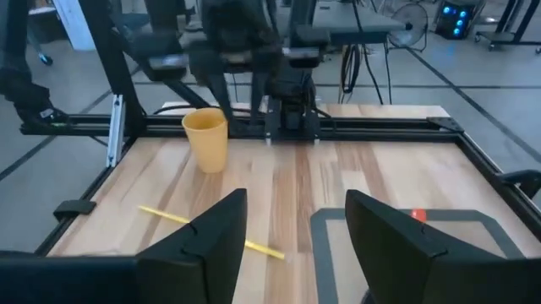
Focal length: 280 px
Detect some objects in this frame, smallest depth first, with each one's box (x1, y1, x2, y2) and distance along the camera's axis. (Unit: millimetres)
- yellow stick: [139, 206, 285, 260], 402 mm
- round fan: [389, 3, 428, 51], 3774 mm
- black computer tower: [435, 0, 478, 40], 3970 mm

